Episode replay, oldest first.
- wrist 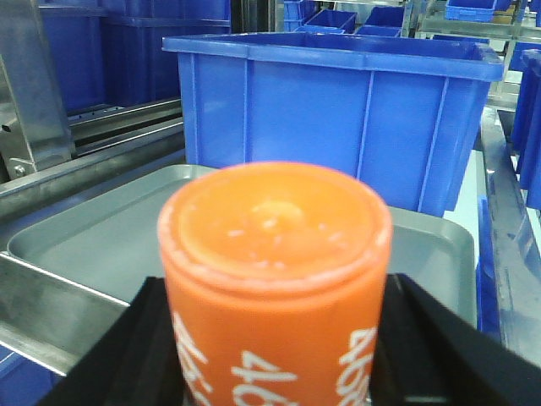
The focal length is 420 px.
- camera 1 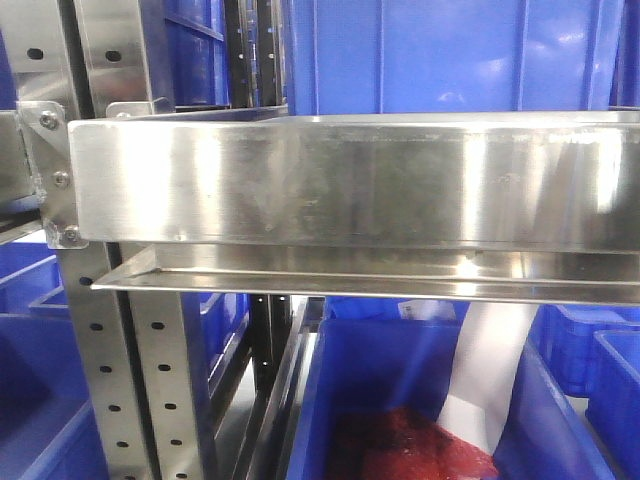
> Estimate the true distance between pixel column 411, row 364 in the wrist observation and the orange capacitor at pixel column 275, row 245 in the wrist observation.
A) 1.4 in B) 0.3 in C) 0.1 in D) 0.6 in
A) 1.4 in
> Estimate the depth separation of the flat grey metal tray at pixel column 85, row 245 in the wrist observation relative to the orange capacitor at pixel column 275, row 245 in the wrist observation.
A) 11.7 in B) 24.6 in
A) 11.7 in
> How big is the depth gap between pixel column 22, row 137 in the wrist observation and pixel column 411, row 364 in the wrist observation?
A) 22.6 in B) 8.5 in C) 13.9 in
C) 13.9 in
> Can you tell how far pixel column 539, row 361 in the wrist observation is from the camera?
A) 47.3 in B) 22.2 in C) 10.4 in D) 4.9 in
C) 10.4 in
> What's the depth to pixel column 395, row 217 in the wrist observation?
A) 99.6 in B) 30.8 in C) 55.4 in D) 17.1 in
D) 17.1 in
